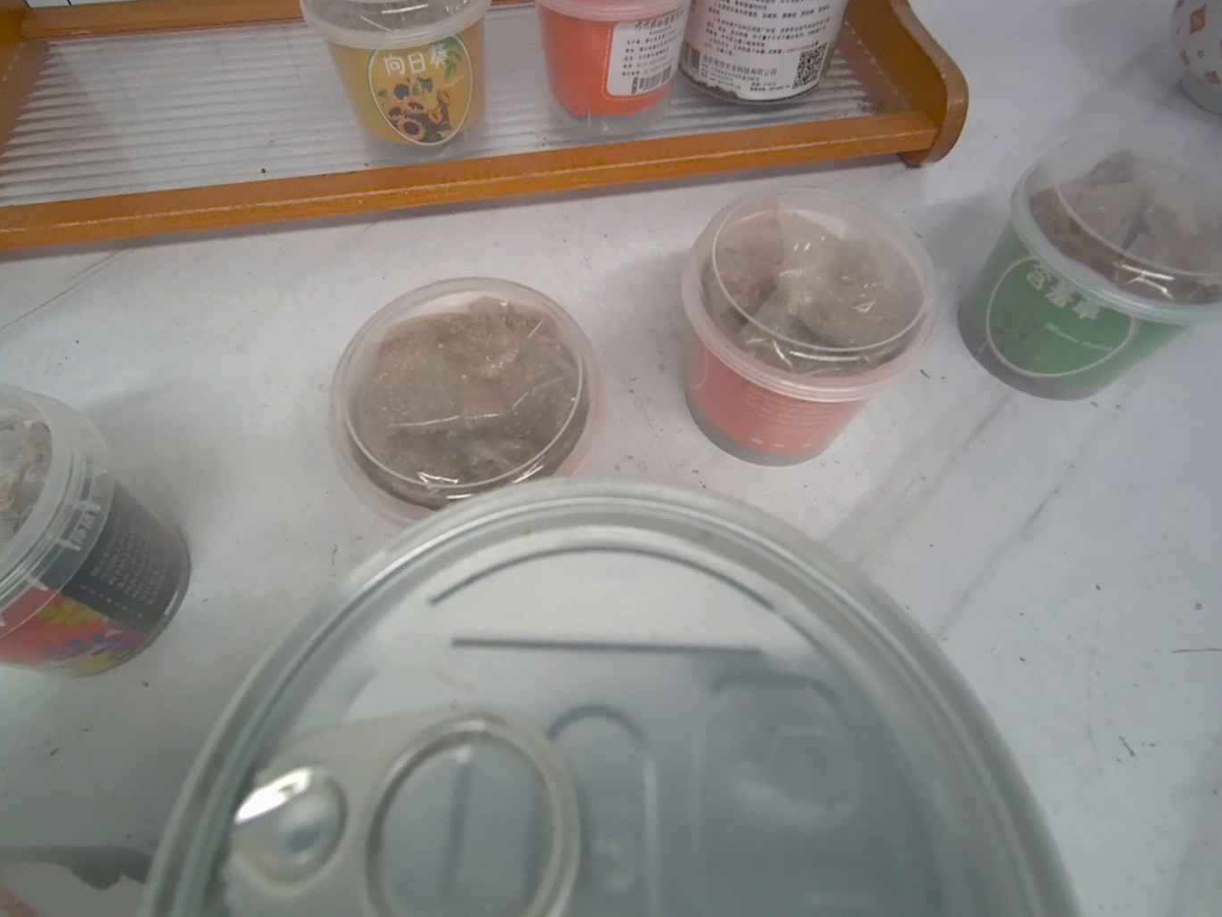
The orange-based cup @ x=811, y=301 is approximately 6.6 centimeters in width.
